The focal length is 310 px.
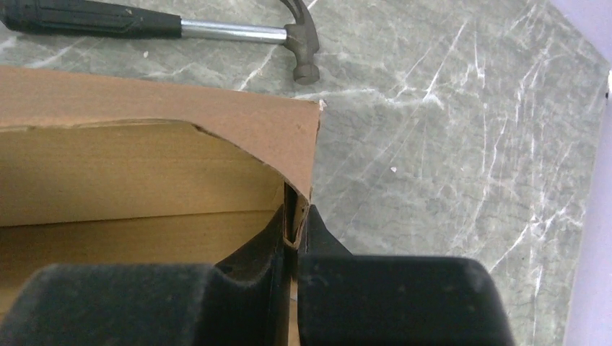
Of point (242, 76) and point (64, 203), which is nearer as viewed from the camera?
point (64, 203)

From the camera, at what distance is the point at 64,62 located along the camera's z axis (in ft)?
0.541

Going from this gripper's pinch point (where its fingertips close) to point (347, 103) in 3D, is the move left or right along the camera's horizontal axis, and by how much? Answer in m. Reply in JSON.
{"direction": "right", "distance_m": 0.032}

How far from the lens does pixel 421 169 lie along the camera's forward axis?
10.22 inches

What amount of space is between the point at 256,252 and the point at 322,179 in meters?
0.139

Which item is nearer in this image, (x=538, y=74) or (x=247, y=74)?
(x=247, y=74)

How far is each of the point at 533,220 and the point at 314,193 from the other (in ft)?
0.809

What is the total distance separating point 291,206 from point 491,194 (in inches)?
9.48

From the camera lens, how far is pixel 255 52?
0.208m

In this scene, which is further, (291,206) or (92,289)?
(291,206)

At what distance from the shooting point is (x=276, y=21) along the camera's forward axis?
21.5 cm

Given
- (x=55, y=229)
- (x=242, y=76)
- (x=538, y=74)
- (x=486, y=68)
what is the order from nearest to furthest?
(x=55, y=229) < (x=242, y=76) < (x=486, y=68) < (x=538, y=74)

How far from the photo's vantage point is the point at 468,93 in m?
0.288

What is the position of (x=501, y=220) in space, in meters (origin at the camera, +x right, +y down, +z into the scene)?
(0.181, 0.047, 0.296)

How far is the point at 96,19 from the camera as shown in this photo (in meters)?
0.162

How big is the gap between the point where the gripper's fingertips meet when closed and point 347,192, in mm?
86

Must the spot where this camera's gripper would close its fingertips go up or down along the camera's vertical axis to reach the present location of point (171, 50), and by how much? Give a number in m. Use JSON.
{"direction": "up", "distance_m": 0.091}

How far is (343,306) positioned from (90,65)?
0.654 feet

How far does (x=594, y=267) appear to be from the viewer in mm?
356

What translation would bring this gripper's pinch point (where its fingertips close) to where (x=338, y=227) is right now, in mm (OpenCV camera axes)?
(25, 21, 75)

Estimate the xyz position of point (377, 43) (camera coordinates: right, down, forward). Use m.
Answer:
(0.052, -0.102, 0.249)

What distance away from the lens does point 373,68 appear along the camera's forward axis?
0.246 meters

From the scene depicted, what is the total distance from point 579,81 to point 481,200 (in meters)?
0.224

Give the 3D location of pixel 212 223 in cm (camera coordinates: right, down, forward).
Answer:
(-5.6, 3.0, 17.7)

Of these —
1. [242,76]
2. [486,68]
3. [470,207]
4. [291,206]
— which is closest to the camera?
[291,206]

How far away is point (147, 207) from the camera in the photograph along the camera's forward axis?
16.0 cm

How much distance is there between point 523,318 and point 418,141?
20.8 cm
